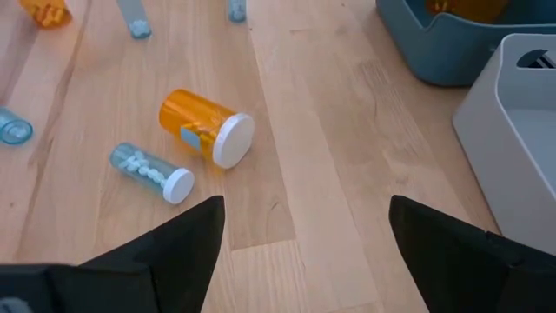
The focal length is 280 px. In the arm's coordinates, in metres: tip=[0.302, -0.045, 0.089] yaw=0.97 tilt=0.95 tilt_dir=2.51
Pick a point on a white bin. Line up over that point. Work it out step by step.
White bin: at (505, 117)
Going straight down, the gripper lands at: (288, 268)
Gap right in the picture ≈ 0.159 m
Gap up in the picture ≈ 0.094 m
Picture right, in the arm's axes = (cos(yaw), sin(yaw)) = (cos(0.97), sin(0.97)) = (0.565, 0.825)
Picture up, in the arm's axes = (-sin(yaw), cos(yaw)) = (-0.825, 0.565)
Move = gap right · picture right + gap up · picture up = 0.159 · (0.565, 0.825) + 0.094 · (-0.825, 0.565) = (0.012, 0.184) m
Goal = tip + move = (0.302, -0.045) + (0.012, 0.184) = (0.314, 0.139) m
Distance to move = √(0.012² + 0.184²) = 0.184 m
Already lined up (within 0.02 m)? 0.184 ≥ 0.02, so no
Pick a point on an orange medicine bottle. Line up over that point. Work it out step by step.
Orange medicine bottle: at (215, 129)
Going straight down, the gripper lands at: (288, 268)
Gap right in the picture ≈ -0.054 m
Gap up in the picture ≈ 0.086 m
Picture right, in the arm's axes = (cos(yaw), sin(yaw)) = (cos(0.97), sin(0.97)) = (0.565, 0.825)
Picture up, in the arm's axes = (-sin(yaw), cos(yaw)) = (-0.825, 0.565)
Move = gap right · picture right + gap up · picture up = -0.054 · (0.565, 0.825) + 0.086 · (-0.825, 0.565) = (-0.101, 0.004) m
Goal = tip + move = (0.302, -0.045) + (-0.101, 0.004) = (0.201, -0.041) m
Distance to move = √((-0.101)² + 0.004²) = 0.101 m
Already lined up (within 0.02 m)? 0.101 ≥ 0.02, so no
